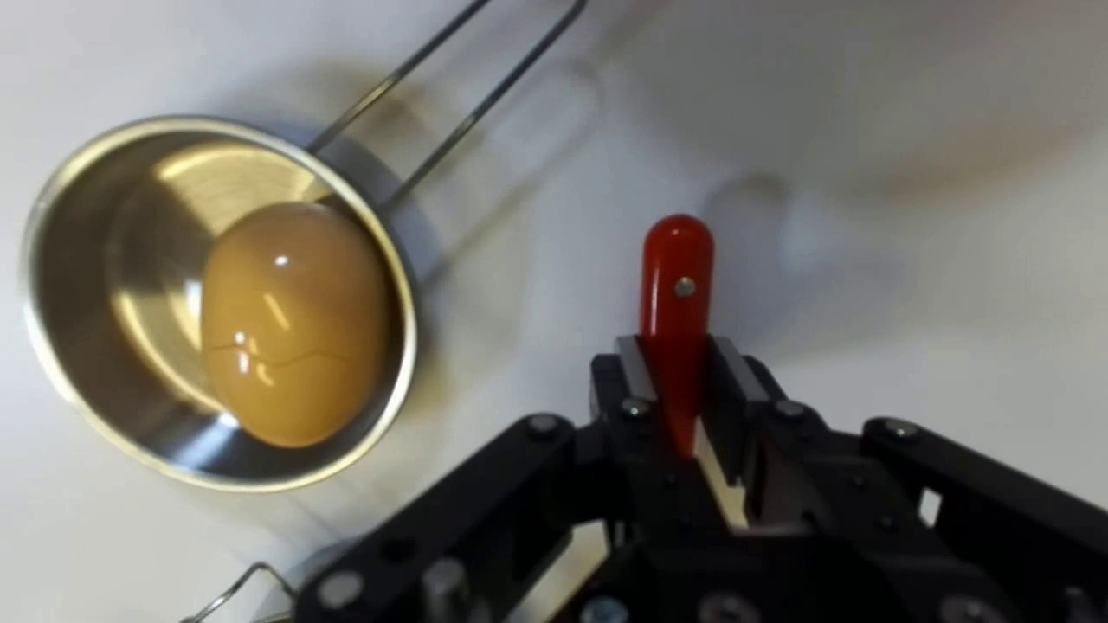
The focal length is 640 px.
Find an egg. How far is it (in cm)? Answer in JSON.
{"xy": [298, 291], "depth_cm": 14.8}
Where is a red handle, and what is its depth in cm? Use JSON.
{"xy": [679, 249], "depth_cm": 15.3}
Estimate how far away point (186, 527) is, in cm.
21.3
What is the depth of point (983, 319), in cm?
17.8
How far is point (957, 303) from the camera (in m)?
0.177
